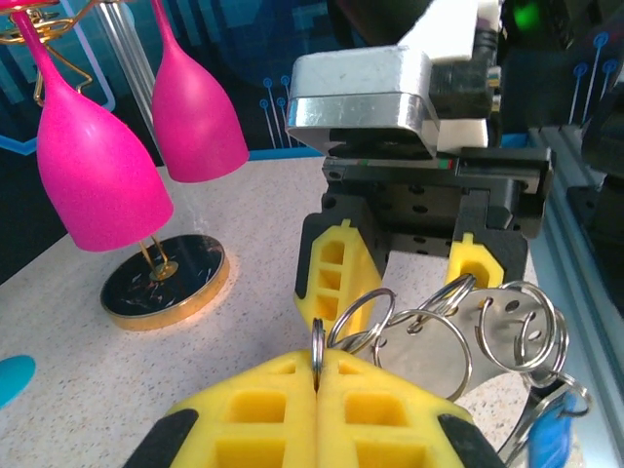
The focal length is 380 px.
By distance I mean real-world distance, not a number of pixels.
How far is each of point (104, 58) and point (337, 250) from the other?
761mm

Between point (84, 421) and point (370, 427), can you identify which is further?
point (84, 421)

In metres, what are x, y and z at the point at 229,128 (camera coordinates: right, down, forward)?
(-0.079, -0.101, 0.364)

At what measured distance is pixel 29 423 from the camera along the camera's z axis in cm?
34.3

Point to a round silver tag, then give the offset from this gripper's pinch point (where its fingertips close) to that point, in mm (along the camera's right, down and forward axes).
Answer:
[419, 356], offset (31, 2, 19)

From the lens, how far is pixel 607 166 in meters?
0.328

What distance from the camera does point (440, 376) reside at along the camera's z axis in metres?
0.114

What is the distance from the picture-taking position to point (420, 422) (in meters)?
0.061

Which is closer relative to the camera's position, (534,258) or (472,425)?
(472,425)

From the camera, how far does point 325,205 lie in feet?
0.568

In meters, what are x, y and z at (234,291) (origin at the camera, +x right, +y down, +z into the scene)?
(-0.090, 0.067, 0.441)

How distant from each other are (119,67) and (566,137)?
32.13 inches

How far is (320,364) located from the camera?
0.081m

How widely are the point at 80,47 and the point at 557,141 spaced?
0.819m

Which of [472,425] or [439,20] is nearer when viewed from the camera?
[472,425]

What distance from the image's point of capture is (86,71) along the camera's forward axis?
26.81 inches

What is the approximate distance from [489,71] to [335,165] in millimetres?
86

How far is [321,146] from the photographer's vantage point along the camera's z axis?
13.1 cm
